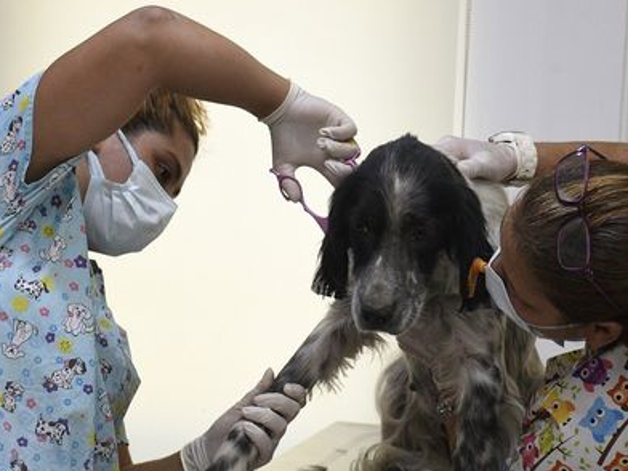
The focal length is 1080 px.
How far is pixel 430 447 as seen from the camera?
7.15 feet

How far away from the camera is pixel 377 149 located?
1.77 metres

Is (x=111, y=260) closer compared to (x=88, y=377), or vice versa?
(x=88, y=377)

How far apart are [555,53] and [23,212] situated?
76.6 inches

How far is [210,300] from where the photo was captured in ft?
12.7

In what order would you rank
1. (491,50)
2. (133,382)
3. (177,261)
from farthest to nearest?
(177,261) > (491,50) > (133,382)

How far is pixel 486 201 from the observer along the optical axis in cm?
190

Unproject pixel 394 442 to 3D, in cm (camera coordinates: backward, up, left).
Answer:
(-225, -44, -17)

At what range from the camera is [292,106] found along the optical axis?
192 centimetres

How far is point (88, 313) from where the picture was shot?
1.73 meters

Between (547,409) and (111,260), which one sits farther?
(111,260)

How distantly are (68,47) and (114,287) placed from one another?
2.89 feet

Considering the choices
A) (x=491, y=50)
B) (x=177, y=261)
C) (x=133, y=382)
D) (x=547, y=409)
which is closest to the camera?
(x=547, y=409)

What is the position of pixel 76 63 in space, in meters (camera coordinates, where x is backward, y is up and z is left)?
(-1.68, 0.27, 0.37)

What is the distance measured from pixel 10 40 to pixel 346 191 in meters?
2.52

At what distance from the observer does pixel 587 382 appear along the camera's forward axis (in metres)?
1.57

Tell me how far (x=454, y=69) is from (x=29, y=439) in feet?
7.55

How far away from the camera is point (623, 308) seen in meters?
1.47

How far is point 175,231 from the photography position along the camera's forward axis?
388 centimetres

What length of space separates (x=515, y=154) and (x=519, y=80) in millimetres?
1351

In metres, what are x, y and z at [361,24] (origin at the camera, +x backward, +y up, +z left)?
(-3.66, 0.71, -0.16)

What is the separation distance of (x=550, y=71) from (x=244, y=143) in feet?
3.73

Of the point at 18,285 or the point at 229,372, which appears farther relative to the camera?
the point at 229,372
